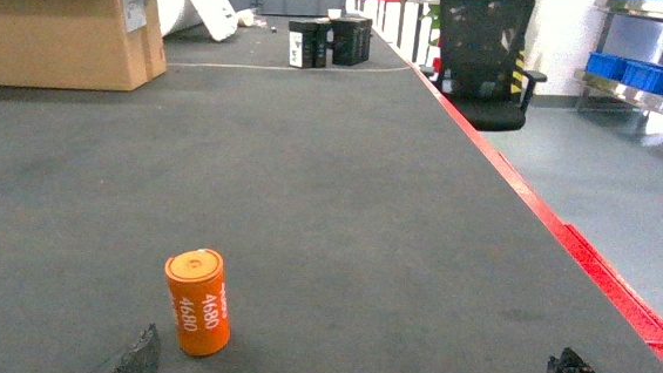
Operator: Estimate the camera's range to the orange cap at column 198, row 303.
[A] 177.2 cm [B] 36.6 cm [C] 104.7 cm [D] 61.9 cm
Robot: B
Operator: Tell me whether the orange cap at column 198, row 303 sits left of the fingers.
[A] No [B] Yes
Robot: B
